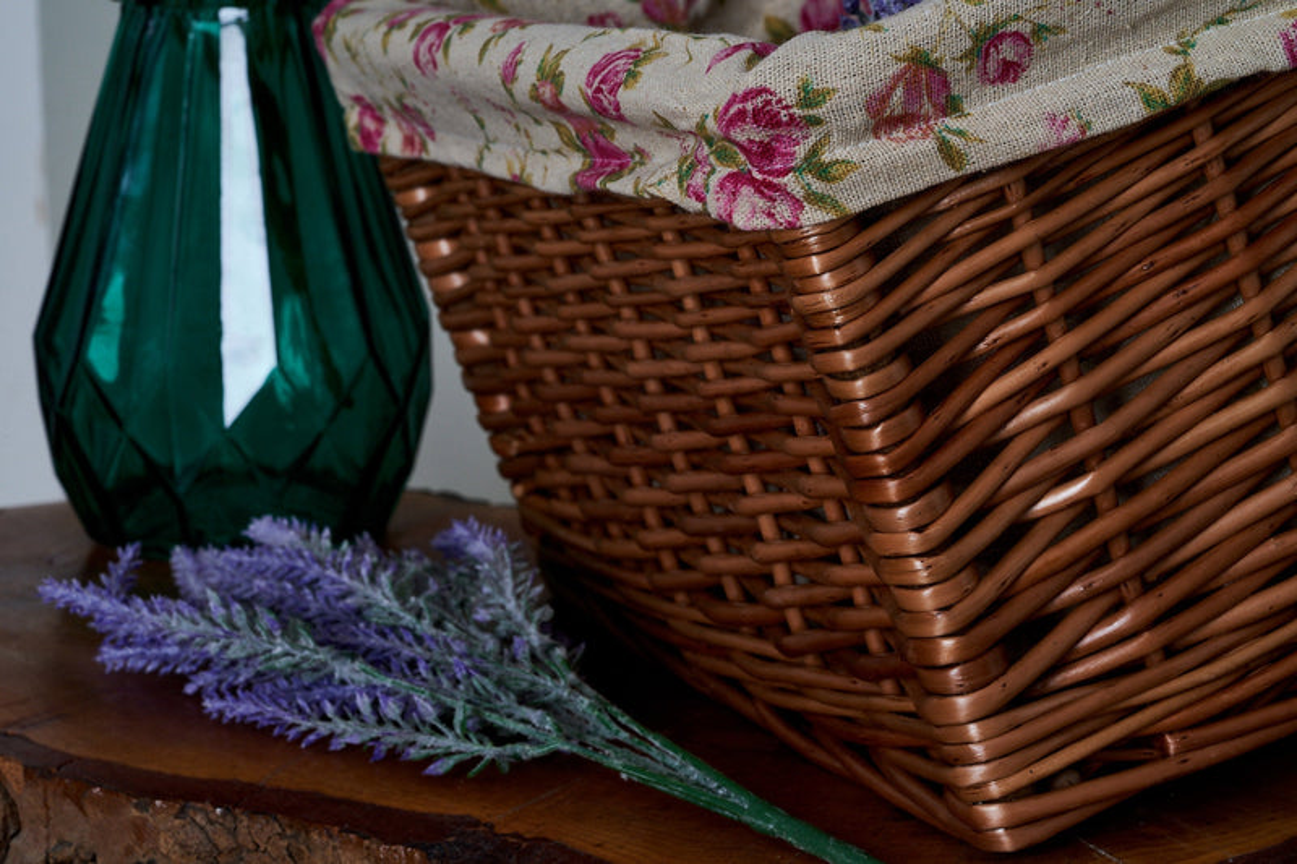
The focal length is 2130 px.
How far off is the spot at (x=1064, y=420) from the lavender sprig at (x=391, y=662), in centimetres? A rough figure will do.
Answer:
24 centimetres
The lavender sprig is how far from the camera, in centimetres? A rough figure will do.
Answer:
69 centimetres
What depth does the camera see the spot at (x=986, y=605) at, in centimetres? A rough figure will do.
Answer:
56 centimetres
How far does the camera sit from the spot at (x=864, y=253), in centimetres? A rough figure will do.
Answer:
53 centimetres
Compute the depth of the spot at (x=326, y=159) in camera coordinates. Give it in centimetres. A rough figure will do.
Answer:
85 centimetres
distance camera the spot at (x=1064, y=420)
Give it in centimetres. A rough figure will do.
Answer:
56 centimetres
